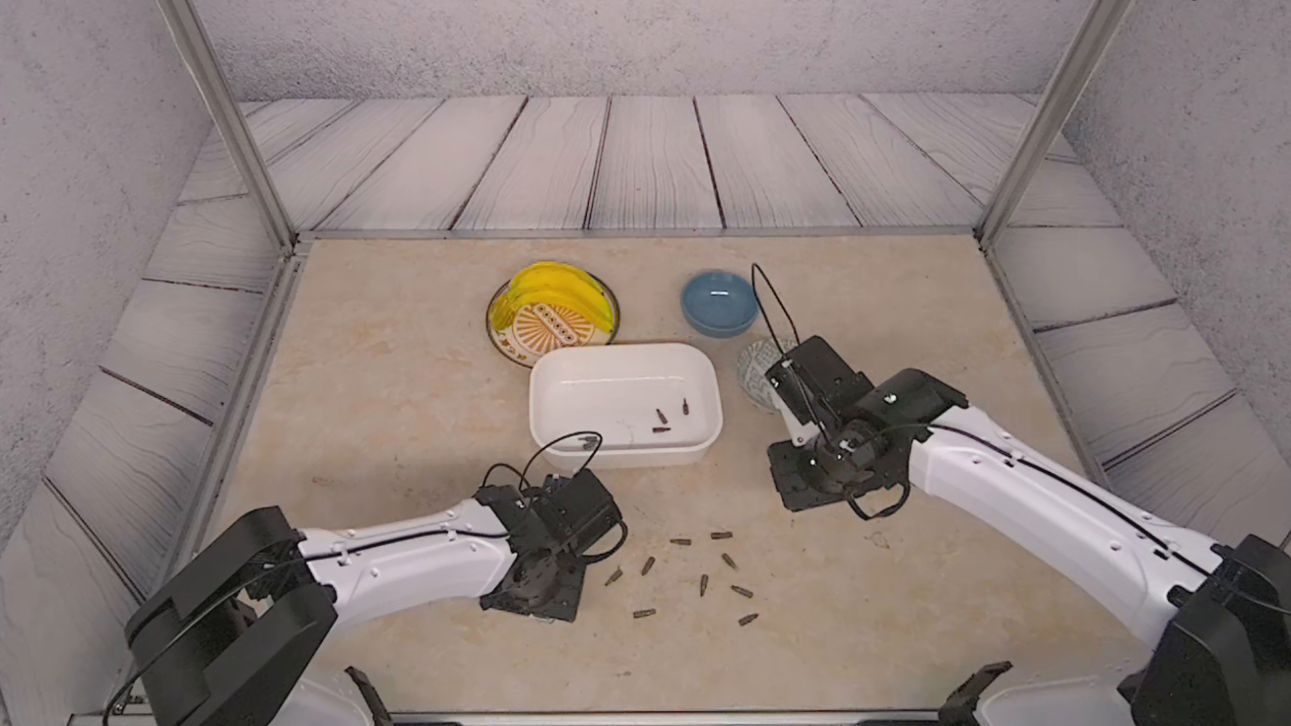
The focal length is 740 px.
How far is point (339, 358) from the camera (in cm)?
108.4
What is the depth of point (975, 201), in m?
1.230
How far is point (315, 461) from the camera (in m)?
0.975
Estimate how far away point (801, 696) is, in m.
0.792
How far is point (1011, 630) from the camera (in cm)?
82.8
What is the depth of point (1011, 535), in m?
0.513
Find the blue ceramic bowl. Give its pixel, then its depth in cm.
(719, 305), 111.3 cm
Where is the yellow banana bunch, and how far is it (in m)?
(544, 282), 1.093 m
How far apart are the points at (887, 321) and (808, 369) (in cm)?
53.4
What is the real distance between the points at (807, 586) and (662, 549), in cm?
17.3
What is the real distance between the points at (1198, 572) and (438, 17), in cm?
94.8
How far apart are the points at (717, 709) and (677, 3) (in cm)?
84.3
